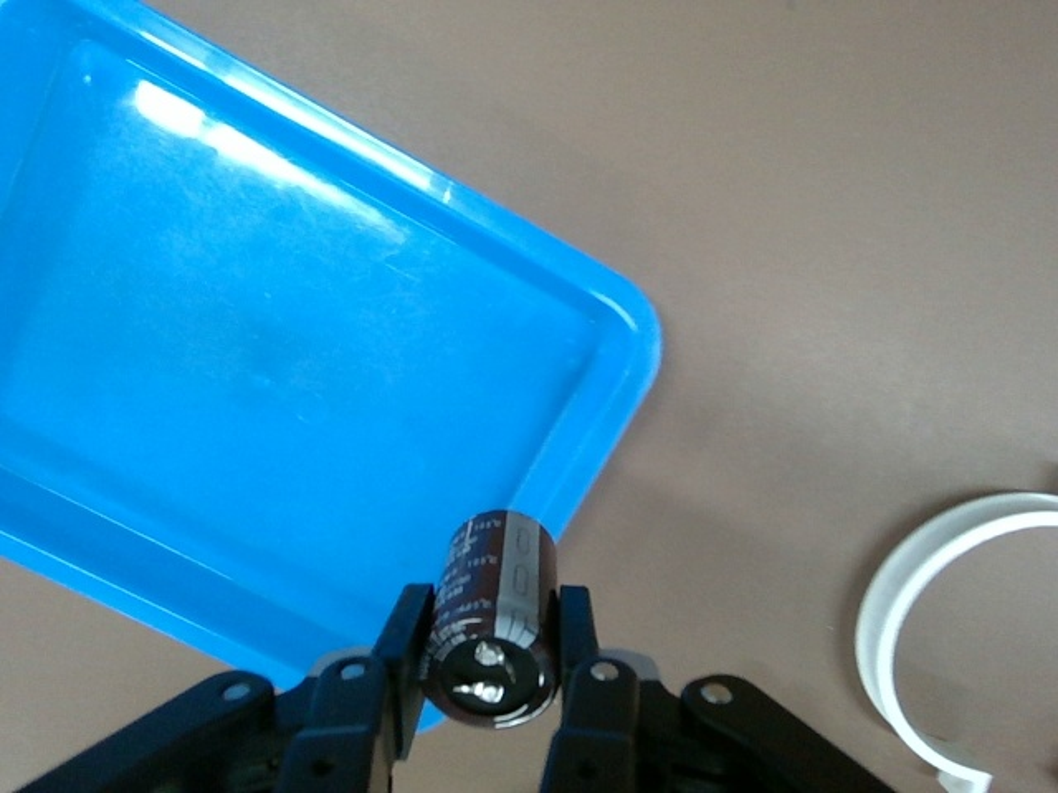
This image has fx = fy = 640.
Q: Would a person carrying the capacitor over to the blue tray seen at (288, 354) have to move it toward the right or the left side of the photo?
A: left
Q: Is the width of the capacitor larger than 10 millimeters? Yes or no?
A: Yes.
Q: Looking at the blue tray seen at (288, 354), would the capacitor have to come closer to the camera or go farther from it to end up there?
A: farther
